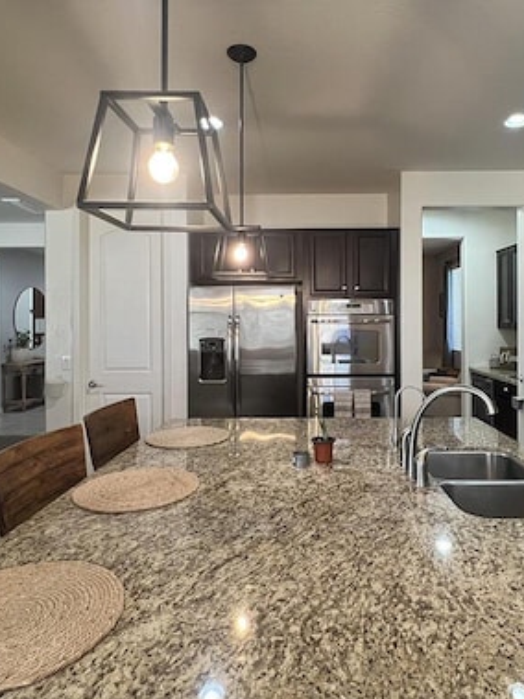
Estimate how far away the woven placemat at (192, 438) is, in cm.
216.6
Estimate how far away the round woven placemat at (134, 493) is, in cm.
145.9
